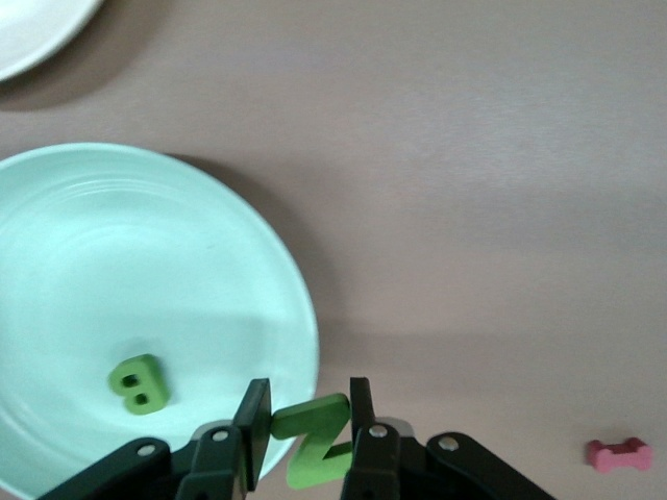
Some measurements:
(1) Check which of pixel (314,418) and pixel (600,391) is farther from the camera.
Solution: It would be pixel (600,391).
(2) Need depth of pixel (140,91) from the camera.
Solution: About 196 mm from the camera.
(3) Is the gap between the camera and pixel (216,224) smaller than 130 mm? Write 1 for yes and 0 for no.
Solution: 0
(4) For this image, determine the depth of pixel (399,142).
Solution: About 204 mm from the camera.
